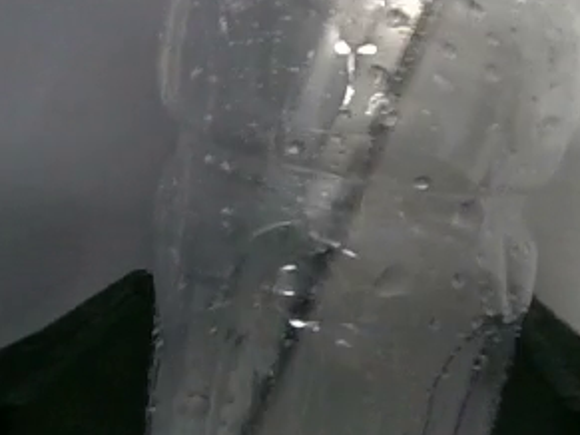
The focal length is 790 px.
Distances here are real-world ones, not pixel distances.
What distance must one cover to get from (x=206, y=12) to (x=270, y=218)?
4.2cm

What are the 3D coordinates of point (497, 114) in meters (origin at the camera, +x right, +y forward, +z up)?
(0.038, 0.139, 0.019)

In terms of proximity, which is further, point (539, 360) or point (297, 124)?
point (297, 124)

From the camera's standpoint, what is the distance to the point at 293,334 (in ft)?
0.459

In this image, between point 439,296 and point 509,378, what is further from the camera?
point 439,296

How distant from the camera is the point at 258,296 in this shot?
0.142m

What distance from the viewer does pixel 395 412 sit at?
142 millimetres

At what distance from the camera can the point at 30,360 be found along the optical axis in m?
0.102

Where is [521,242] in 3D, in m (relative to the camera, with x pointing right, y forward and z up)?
(0.043, 0.142, -0.005)

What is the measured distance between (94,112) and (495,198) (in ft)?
0.265

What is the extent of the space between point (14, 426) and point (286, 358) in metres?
0.061

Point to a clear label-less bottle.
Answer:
(363, 216)

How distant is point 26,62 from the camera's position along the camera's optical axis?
0.164m

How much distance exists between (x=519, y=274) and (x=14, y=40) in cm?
11.1

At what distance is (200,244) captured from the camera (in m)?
0.150

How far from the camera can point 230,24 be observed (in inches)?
5.73

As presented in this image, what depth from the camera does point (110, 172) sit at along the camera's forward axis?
160 millimetres

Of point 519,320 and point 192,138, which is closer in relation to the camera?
point 519,320
